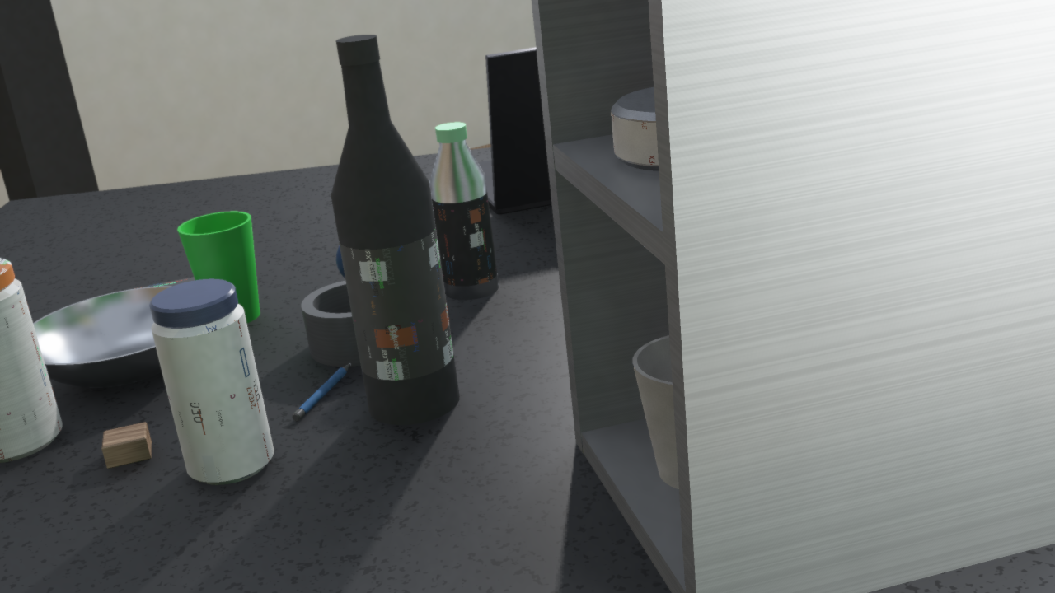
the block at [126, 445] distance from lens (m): 0.88
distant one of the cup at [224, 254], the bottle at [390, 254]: cup
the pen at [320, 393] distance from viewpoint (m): 0.96
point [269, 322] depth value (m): 1.14
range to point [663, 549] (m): 0.68
